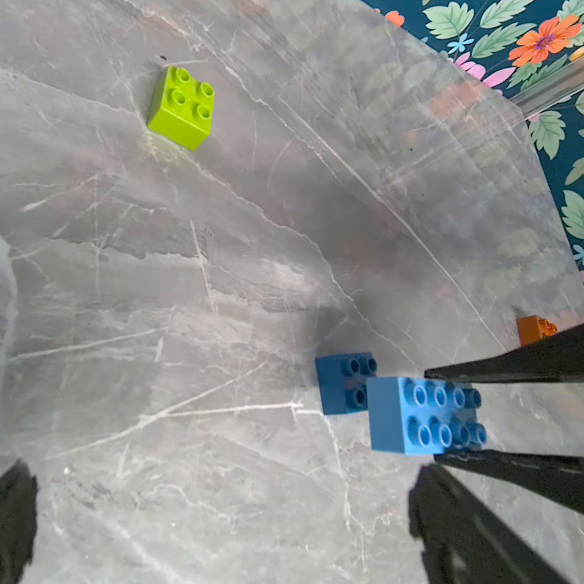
Q: If this picture were rotated 180 degrees, would the lime brick at (181, 105) end up to the left or right of the light-blue studded plastic brick at (422, 413)?
[A] right
[B] left
A: [A]
Q: Which way does the light-blue studded plastic brick at (422, 413) travel if it's shoved outward, away from the photo's middle, left or right?
[A] right
[B] left
A: [A]
Q: If this photo were rotated 90 degrees clockwise, would the lime brick at (181, 105) end up nearer the bottom or top?
[A] top
[B] bottom
A: [A]
